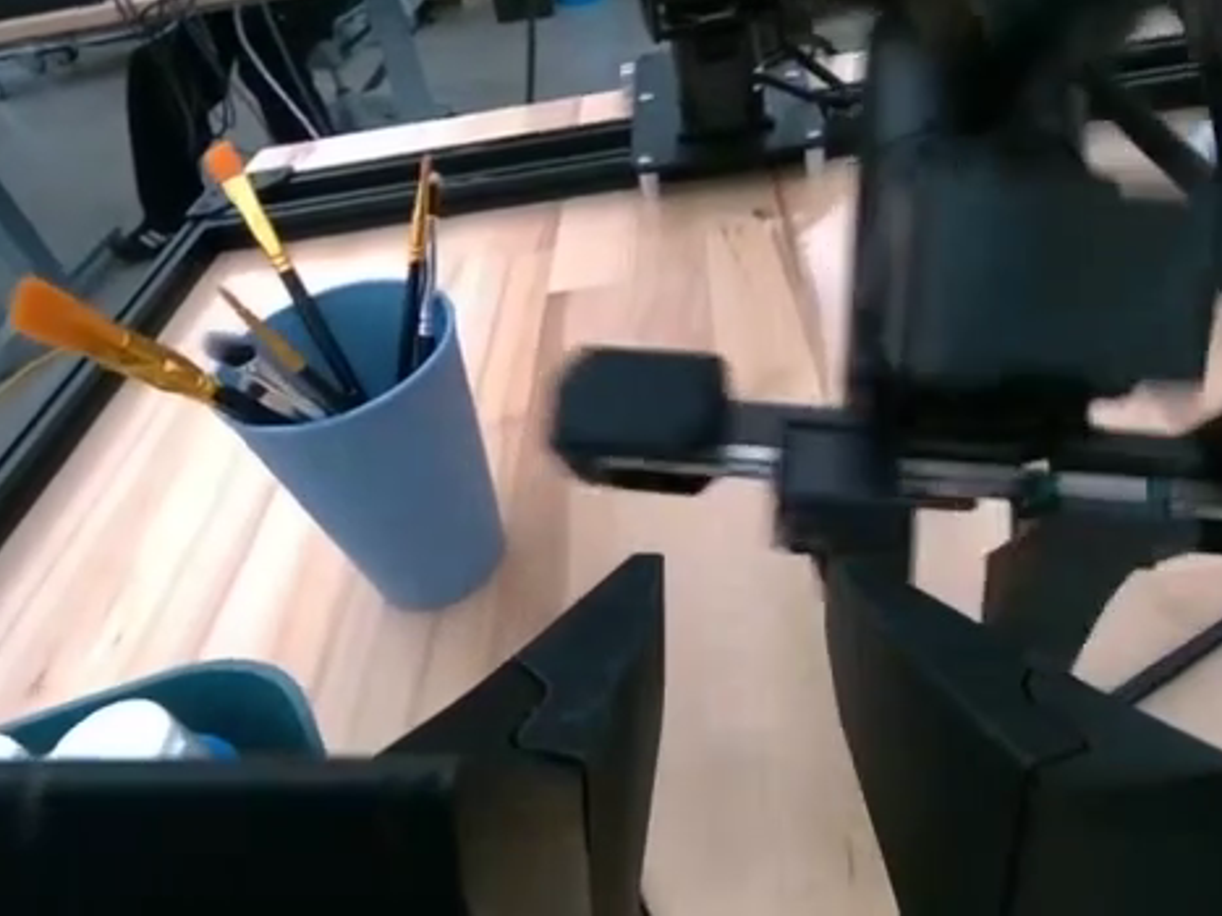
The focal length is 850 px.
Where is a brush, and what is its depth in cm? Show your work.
Position in the image: (51, 315)
Opposite edges: (14, 297), (264, 422)
Apparent size = √((264 − 14)² + (422 − 297)²) = 280 px
Physical size ≈ 7.2 cm
Distance = focal length × physical size / apparent size = 850 × 7.2 / 280 = 21.9 cm
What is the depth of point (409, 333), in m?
0.285
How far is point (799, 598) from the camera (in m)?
0.306
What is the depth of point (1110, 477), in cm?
16.5
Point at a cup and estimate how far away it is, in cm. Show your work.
Position in the image: (383, 467)
Opposite edges: (314, 517), (468, 378)
Apparent size = √((468 − 314)² + (517 − 378)²) = 207 px
Physical size ≈ 6.9 cm
Distance = focal length × physical size / apparent size = 850 × 6.9 / 207 = 28.3 cm
